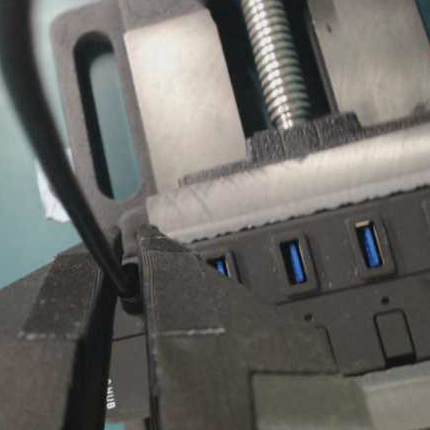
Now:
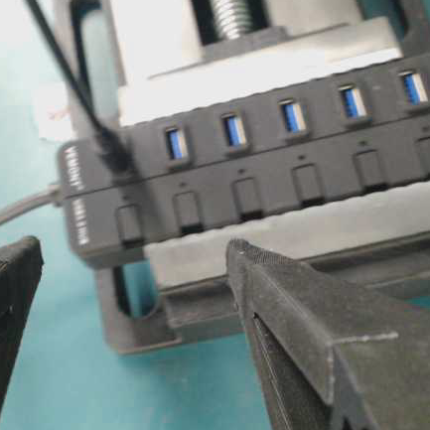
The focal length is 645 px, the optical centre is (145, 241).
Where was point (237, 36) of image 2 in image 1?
[293, 123]
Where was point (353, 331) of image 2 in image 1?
on the gripper
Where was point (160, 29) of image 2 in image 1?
[190, 98]
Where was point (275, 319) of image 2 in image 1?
on the gripper
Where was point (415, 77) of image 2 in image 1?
out of view
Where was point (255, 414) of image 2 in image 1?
out of view
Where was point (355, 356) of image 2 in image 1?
on the gripper
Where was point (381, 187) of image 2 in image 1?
out of view
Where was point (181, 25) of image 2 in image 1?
[216, 93]
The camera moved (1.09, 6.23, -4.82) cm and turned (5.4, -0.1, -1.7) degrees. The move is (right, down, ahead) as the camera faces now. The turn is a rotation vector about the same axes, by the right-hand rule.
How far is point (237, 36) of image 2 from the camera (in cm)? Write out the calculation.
Same point in image 1: (293, 123)
Lens distortion: small
Corrected for the turn = (293, 123) rotated by (-5.4, 0.1, 1.7) degrees = (295, 189)
Shift in y = 189 - 36 = 153 px
Pixels from centre = 189 - 241 = -52 px
Depth = (focal length · move down - pixels from centre · move ahead) / shift = (645 · 6.23 - (-52) · (-4.82)) / 153 = (4018.35 - 250.64) / 153 = 3767.71 / 153 = 24.6 cm
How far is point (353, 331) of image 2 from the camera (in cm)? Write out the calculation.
Same point in image 1: it moves with the camera, so can't triangulate
Estimated depth ≈ 8.4 cm
